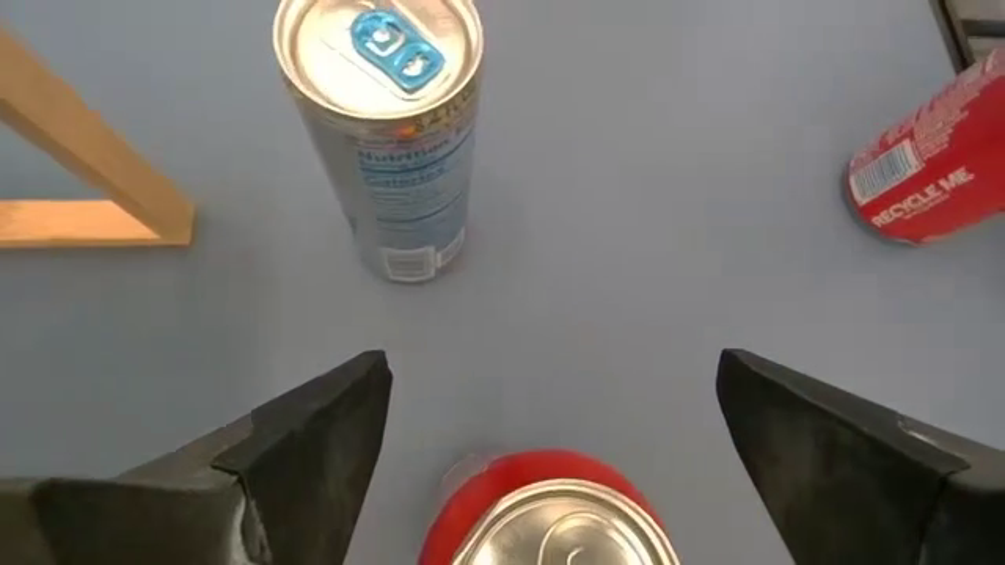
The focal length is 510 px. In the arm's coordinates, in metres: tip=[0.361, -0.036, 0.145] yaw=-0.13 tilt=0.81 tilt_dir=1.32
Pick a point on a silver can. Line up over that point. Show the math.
Silver can: pixel (379, 57)
Spot straight below the gripper: (492, 459)
Error right in the picture ≈ -0.045 m
Error up in the picture ≈ 0.080 m
Picture right, in the arm's axes = (cos(yaw), sin(yaw)) = (cos(-0.13), sin(-0.13)) = (0.992, -0.130)
Picture up, in the arm's axes = (-sin(yaw), cos(yaw)) = (0.130, 0.992)
Move = error right * picture right + error up * picture up = -0.045 * (0.992, -0.130) + 0.080 * (0.130, 0.992) = (-0.034, 0.085) m
Target = tip + move = (0.361, -0.036) + (-0.034, 0.085) = (0.327, 0.049) m
Distance to move = sqrt((-0.034)^2 + 0.085^2) = 0.092 m
Lined up to begin with (within 0.02 m)? 0.092 >= 0.02, so no
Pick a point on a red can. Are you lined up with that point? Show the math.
Red can: pixel (927, 178)
Spot straight below the gripper: (492, 459)
Error right in the picture ≈ 0.203 m
Error up in the picture ≈ 0.123 m
Picture right, in the arm's axes = (cos(yaw), sin(yaw)) = (cos(-0.13), sin(-0.13)) = (0.992, -0.130)
Picture up, in the arm's axes = (-sin(yaw), cos(yaw)) = (0.130, 0.992)
Move = error right * picture right + error up * picture up = 0.203 * (0.992, -0.130) + 0.123 * (0.130, 0.992) = (0.217, 0.096) m
Target = tip + move = (0.361, -0.036) + (0.217, 0.096) = (0.578, 0.060) m
Distance to move = sqrt(0.217^2 + 0.096^2) = 0.237 m
Lined up (within 0.02 m)? 0.237 >= 0.02, so no
